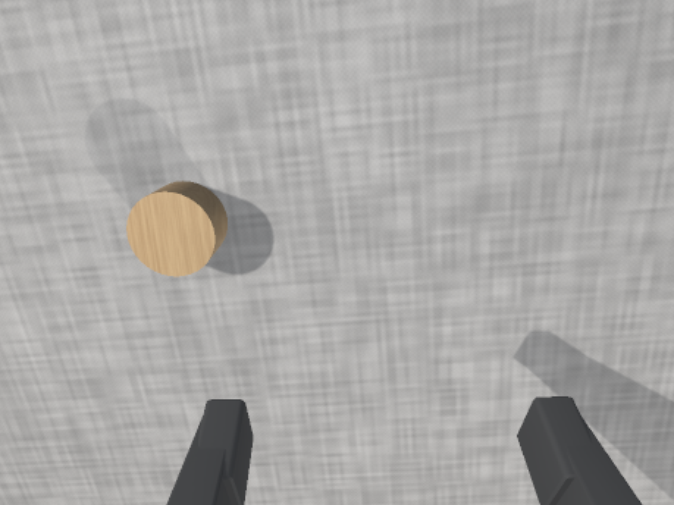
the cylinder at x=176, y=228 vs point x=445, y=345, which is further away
point x=445, y=345

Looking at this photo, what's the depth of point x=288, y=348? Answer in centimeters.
24.4 cm

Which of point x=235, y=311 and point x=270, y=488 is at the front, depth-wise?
point x=235, y=311

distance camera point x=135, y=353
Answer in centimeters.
24.7 cm

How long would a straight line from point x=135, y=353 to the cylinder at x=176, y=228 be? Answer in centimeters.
9.2 cm

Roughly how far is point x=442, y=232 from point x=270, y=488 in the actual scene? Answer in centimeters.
18.9 cm

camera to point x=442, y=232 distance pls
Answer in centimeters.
22.0 cm

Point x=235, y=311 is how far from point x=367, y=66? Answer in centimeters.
13.6 cm

